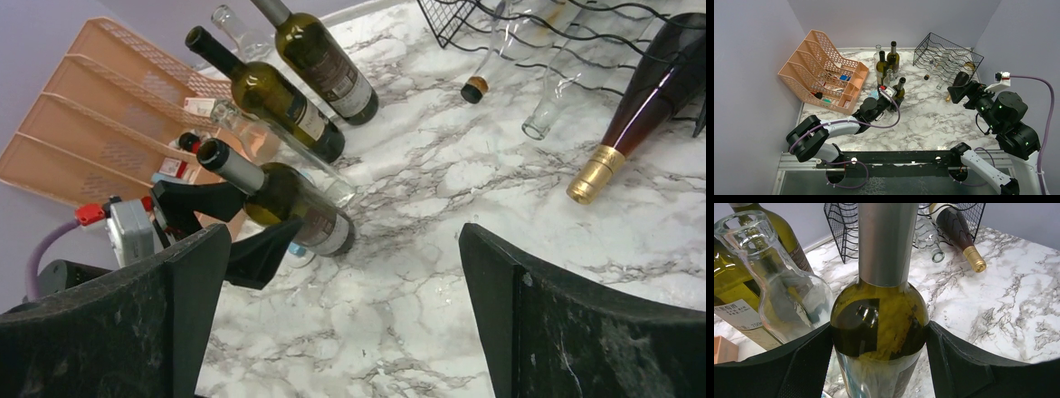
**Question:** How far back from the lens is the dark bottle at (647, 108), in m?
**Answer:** 0.407

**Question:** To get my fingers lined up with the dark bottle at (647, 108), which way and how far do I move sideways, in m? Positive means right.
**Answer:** +0.307

